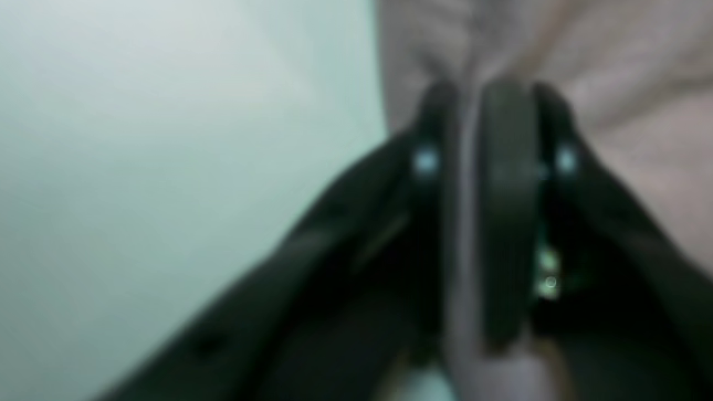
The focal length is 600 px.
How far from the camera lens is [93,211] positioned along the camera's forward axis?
10.9cm

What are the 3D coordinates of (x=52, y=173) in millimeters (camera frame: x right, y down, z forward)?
(-48, -5, 108)

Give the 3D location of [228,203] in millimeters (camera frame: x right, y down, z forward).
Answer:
(-22, 0, 113)

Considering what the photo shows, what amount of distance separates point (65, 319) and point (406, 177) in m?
0.060

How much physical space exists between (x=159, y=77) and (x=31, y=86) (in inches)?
0.73

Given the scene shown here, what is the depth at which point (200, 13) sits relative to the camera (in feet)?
0.364

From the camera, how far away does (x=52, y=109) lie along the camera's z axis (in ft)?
0.352

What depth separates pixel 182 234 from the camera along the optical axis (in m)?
0.112

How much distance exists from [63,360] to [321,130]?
56 mm

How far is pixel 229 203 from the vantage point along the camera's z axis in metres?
0.114

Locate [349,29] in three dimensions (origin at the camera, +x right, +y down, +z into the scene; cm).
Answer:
(-0.1, -3.3, 11.5)

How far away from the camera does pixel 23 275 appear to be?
4.28 inches

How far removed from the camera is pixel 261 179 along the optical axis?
0.114 metres

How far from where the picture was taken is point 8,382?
10.9cm

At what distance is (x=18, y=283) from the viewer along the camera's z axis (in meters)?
0.109
